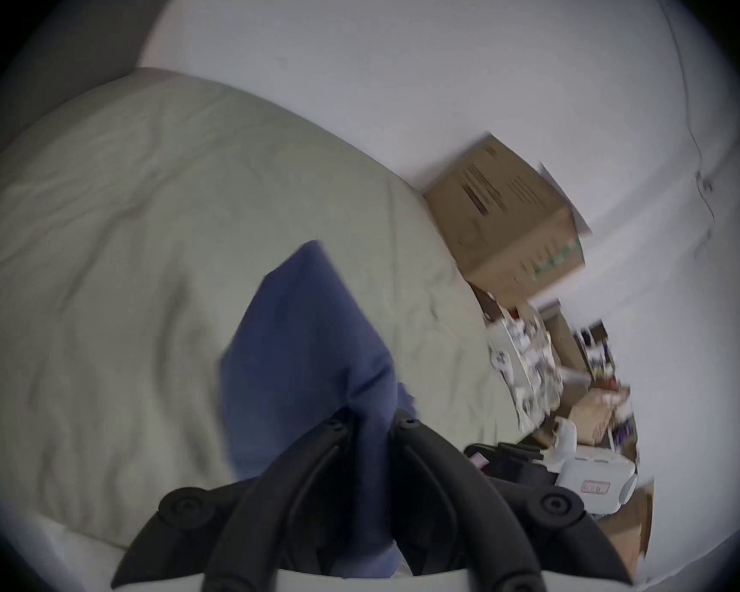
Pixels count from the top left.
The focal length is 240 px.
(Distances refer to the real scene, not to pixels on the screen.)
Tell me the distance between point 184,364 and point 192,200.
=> 25.3cm.
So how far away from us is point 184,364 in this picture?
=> 19.4cm.
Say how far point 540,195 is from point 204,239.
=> 97.3cm.
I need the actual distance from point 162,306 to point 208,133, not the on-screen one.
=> 44.5cm.
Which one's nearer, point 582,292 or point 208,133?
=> Point 208,133.
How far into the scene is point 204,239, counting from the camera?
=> 28.1cm.
